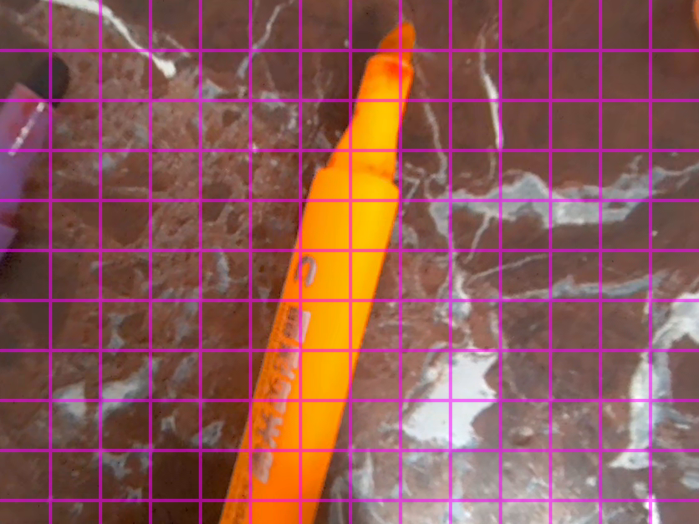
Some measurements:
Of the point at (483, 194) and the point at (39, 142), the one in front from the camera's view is the point at (39, 142).
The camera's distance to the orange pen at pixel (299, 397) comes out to 9cm.
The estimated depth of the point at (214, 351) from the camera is 10cm.
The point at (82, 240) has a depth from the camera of 9cm.
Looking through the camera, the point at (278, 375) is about 9cm away.
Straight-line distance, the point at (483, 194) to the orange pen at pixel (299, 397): 5cm.
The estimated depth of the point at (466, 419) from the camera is 11cm.
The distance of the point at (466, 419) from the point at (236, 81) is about 7cm.
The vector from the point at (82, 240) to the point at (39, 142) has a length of 2cm.
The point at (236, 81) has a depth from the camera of 10cm.
